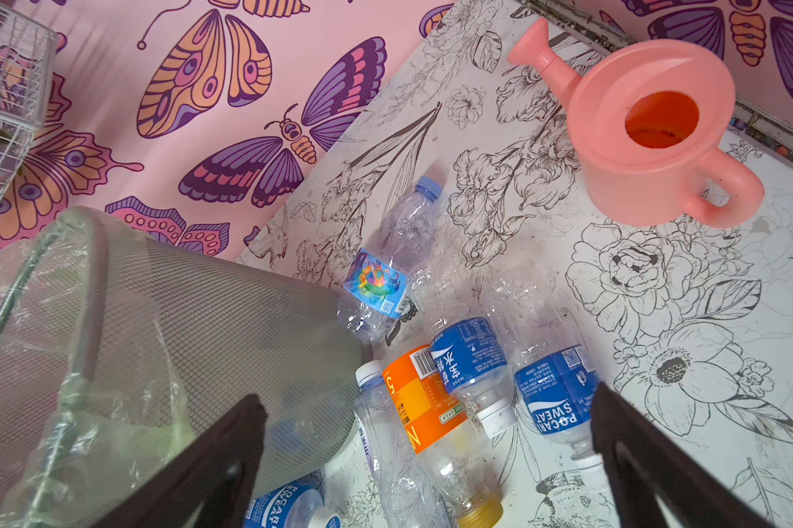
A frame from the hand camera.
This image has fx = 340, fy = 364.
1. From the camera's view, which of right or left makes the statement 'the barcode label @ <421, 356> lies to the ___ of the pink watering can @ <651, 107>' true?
left
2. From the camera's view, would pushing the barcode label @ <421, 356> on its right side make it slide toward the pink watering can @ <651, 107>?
no
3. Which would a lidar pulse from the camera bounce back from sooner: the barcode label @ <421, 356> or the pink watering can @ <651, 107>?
the pink watering can
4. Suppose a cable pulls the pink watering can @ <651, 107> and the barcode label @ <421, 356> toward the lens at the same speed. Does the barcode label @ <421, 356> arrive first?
no
